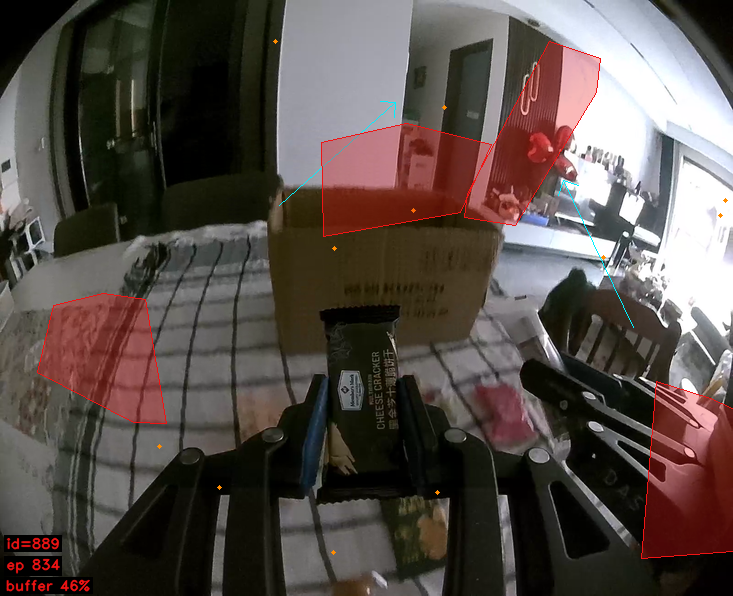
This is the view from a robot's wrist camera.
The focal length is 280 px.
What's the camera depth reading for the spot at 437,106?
2.806 m

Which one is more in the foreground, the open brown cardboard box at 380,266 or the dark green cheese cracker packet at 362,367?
the dark green cheese cracker packet

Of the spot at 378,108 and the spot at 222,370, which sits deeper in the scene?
the spot at 378,108

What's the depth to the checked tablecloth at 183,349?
0.304 m

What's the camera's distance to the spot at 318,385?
0.108 m

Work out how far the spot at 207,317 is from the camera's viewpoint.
0.353 m

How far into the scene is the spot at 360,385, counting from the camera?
0.114 m

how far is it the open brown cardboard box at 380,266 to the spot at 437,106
3.741 m

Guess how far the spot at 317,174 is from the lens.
1.268 m

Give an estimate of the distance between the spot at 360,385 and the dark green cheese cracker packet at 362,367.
0.008 m

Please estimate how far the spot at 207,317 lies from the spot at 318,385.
0.318 m

